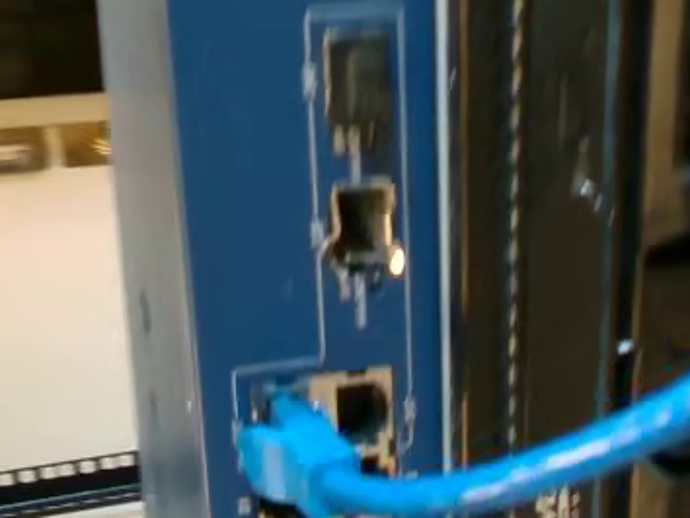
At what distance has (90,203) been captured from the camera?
8.516 ft

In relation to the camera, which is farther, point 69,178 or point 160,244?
point 69,178

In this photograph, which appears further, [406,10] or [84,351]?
[84,351]

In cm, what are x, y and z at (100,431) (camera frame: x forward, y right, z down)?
(265.7, -54.6, 38.6)

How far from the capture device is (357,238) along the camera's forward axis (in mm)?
199

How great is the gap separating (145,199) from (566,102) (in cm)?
9.5

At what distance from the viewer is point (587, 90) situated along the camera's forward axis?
19.2cm

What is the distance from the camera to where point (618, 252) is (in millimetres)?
202

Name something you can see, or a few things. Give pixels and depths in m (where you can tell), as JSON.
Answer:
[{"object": "bright blue cable", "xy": [558, 466]}, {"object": "blue switch", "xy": [188, 133], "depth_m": 0.189}]

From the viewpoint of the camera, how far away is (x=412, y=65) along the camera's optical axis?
7.56 inches

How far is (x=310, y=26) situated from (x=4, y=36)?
2531mm

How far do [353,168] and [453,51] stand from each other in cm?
2.5

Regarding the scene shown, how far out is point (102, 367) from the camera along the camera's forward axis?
2.636 m

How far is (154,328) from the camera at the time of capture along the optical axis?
256 millimetres

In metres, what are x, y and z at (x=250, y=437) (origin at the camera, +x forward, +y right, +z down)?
(0.203, -0.016, 0.031)

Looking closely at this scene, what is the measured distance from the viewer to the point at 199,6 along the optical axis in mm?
184
